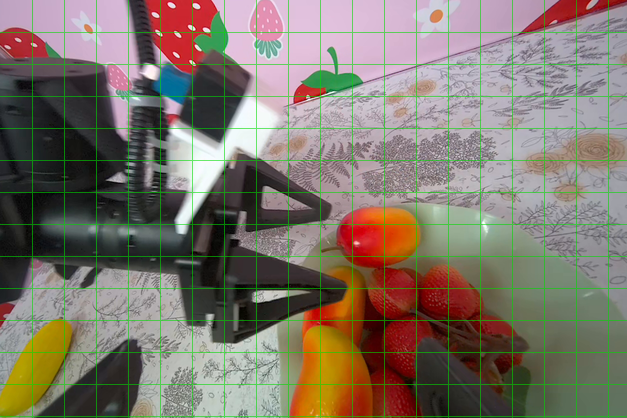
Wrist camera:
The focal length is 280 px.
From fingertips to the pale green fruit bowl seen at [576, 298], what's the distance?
~8.3 inches.

